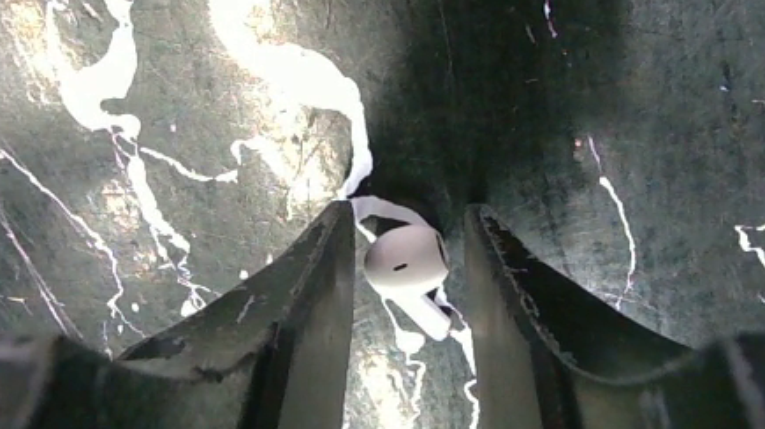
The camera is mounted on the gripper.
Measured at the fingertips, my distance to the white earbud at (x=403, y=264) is 10 millimeters.
